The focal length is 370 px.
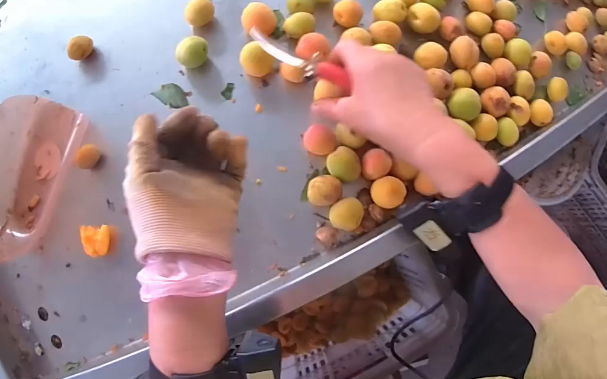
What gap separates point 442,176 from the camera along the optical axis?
281mm

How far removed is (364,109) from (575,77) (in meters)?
0.414

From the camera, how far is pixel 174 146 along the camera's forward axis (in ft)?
0.923

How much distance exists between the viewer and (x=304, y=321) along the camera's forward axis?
70.3 centimetres

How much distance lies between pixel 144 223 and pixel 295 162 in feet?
0.671

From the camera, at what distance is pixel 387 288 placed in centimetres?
68.3

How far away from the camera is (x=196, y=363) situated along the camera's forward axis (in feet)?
0.775

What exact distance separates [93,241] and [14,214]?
0.468 ft

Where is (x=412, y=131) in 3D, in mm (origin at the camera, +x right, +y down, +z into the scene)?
(87, -46, 285)

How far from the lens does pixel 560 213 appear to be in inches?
31.73

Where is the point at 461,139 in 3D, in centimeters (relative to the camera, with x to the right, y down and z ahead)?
(12.8, -4.0, 28.0)

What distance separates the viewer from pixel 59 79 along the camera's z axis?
1.318 feet

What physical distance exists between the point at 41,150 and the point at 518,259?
1.769 ft

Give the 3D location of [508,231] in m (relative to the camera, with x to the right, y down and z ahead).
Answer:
(0.168, 0.037, 0.270)

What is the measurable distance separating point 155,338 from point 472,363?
37.1 centimetres

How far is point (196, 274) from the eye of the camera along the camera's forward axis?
234 mm

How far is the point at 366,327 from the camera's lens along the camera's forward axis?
0.685 metres
